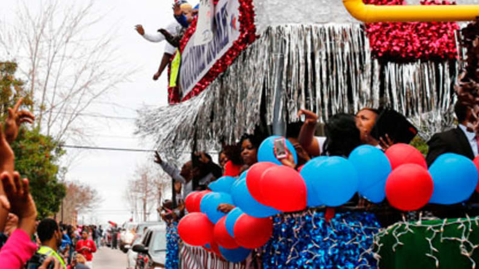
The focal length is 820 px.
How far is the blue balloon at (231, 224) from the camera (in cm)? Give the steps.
Opposite edges: (239, 207), (228, 233)
True size ≈ 21.6 cm
Apparent size = √((239 - 228)² + (233 - 207)²) = 28 px
Distance from the camera = focal length × true size / apparent size = 820 × 21.6 / 28 = 632.6 cm
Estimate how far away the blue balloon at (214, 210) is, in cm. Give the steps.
Opposite edges: (207, 217), (230, 195)
True size ≈ 28.5 cm
Apparent size = √((230 - 207)² + (217 - 195)²) = 32 px
Distance from the camera = focal length × true size / apparent size = 820 × 28.5 / 32 = 730.3 cm
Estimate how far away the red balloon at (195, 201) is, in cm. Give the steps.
Opposite edges: (208, 190), (187, 212)
True size ≈ 33.3 cm
Apparent size = √((208 - 187)² + (212 - 190)²) = 30 px
Distance from the camera = focal length × true size / apparent size = 820 × 33.3 / 30 = 910.2 cm
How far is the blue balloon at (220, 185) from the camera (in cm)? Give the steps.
Opposite edges: (208, 188), (235, 178)
True size ≈ 27.4 cm
Apparent size = √((235 - 208)² + (188 - 178)²) = 29 px
Distance from the camera = focal length × true size / apparent size = 820 × 27.4 / 29 = 774.8 cm
